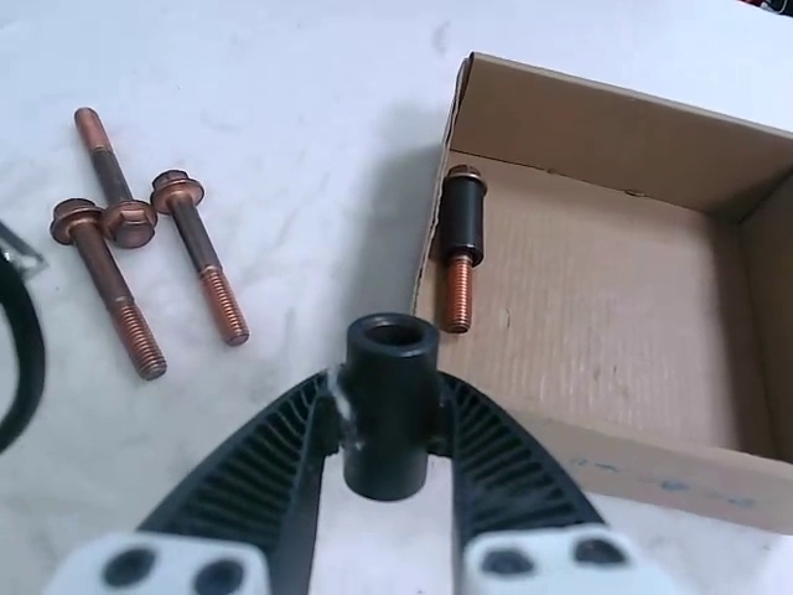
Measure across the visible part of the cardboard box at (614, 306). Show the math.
True size: about 15.9 cm
Edge pixels: (614, 88), (614, 493)
Size in pixels = 493 - 88 = 405 px
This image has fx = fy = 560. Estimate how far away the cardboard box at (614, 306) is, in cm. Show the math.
Depth = focal length * true size / size in pixels = 560 * 15.9 / 405 = 22.0 cm
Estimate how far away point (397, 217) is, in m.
0.253
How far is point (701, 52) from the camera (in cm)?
37.4
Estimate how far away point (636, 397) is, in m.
0.224
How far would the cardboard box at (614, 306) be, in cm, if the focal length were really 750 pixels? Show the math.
Depth = focal length * true size / size in pixels = 750 * 15.9 / 405 = 29.4 cm
